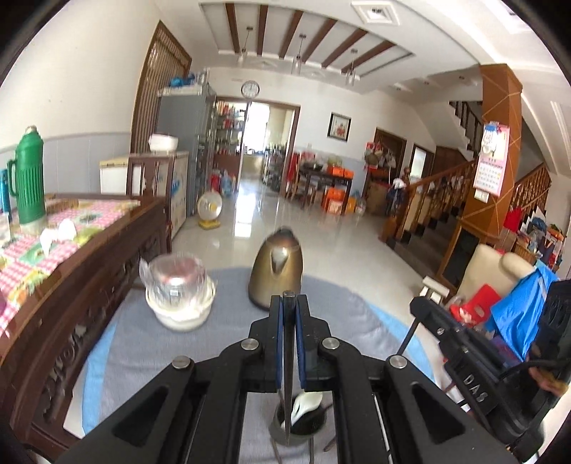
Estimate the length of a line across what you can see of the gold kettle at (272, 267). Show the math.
Physical size ≈ 13.7 cm
Edges: (253, 265), (302, 270)
Size in the image = √((302 − 253)² + (270 − 265)²) = 49 px
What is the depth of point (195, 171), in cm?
255.4
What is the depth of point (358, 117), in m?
4.048
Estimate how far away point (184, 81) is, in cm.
198.3
